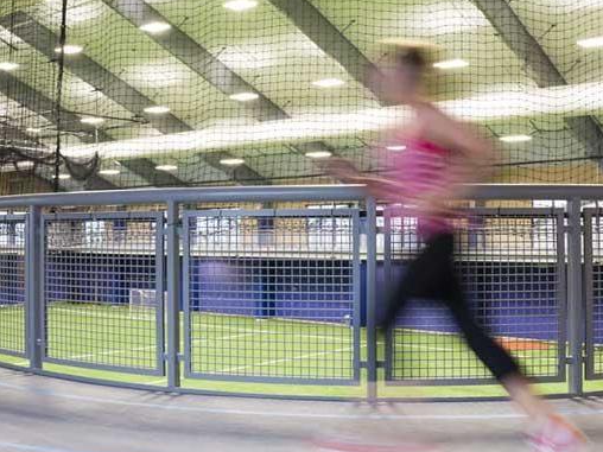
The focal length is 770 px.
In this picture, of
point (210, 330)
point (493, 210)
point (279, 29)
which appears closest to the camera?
point (493, 210)

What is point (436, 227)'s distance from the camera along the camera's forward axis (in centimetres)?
322

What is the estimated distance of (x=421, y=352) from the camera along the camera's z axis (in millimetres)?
5299

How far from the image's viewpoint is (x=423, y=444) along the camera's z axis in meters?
3.83

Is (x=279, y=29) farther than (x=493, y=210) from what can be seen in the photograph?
Yes

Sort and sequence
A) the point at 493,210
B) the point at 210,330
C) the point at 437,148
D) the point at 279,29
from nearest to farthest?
the point at 437,148 → the point at 493,210 → the point at 210,330 → the point at 279,29

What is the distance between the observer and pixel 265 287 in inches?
192

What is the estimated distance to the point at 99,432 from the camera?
4.01 meters

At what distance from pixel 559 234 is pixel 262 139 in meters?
15.5

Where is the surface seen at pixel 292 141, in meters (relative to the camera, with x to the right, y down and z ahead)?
(-0.24, -2.15, 19.65)

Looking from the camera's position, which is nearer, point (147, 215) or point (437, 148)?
point (437, 148)

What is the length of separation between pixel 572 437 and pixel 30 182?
54.3ft

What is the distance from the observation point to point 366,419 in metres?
4.34

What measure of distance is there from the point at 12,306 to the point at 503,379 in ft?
13.3

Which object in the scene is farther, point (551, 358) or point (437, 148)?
point (551, 358)

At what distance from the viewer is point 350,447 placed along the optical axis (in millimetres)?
3772

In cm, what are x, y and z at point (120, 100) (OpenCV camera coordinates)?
(-555, -386, 2335)

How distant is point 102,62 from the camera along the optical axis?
829 inches

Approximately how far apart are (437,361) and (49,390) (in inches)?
100

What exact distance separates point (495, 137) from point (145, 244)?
635 inches

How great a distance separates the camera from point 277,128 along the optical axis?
63.1 feet

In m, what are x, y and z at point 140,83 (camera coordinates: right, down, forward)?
(-4.67, -4.13, 22.10)

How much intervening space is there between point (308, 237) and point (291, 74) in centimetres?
1574
